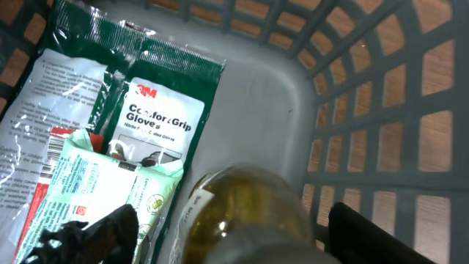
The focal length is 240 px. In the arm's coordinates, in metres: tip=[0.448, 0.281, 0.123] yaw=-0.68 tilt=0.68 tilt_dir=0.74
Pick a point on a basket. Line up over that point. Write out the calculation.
Basket: pixel (341, 107)
Going straight down, the gripper lands at: (219, 200)
Error right in the image ≈ 0.081 m
Error up in the image ≈ 0.065 m
Image right, in the arm's axes = (cos(yaw), sin(yaw)) = (cos(-0.68), sin(-0.68)) = (0.778, -0.629)
Image up, in the arm's axes = (-sin(yaw), cos(yaw)) = (0.629, 0.778)
Move = error right × image right + error up × image up = 0.081 × (0.778, -0.629) + 0.065 × (0.629, 0.778) = (0.104, 0.000) m
New position = tip + move = (0.448, 0.281) + (0.104, 0.000) = (0.552, 0.281) m
Length of the move = √(0.104² + 0.000²) = 0.104 m
Lined up before the move (within 0.02 m)? 0.104 ≥ 0.02, so no
